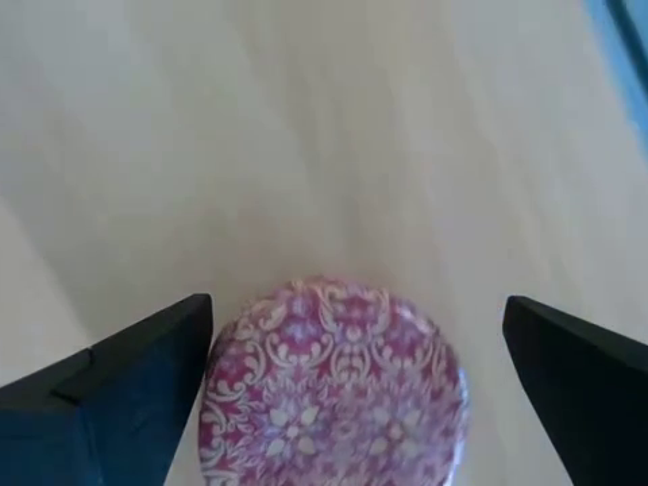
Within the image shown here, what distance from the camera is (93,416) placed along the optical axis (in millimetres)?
61

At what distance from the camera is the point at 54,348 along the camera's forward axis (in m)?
0.246

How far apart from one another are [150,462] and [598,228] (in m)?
0.163

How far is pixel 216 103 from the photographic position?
0.265 meters

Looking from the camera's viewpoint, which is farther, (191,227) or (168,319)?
(191,227)

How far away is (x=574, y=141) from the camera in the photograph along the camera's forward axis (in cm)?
15.8

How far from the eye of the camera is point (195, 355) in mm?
95

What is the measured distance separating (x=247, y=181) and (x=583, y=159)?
0.594ft

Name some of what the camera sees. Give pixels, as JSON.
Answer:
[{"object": "red disc", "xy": [331, 384]}]

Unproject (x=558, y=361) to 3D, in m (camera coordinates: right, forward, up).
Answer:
(0.047, 0.087, -0.023)

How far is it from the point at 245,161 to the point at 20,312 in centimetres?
15.2

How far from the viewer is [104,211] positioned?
0.251 meters

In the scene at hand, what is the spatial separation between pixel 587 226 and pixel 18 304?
0.925 feet

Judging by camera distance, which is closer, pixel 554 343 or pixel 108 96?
pixel 554 343

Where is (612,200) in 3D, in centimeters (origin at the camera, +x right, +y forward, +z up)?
(10.7, 16.1, 1.6)

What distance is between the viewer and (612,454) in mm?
74

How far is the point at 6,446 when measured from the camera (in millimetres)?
46

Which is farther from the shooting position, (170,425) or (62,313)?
(62,313)
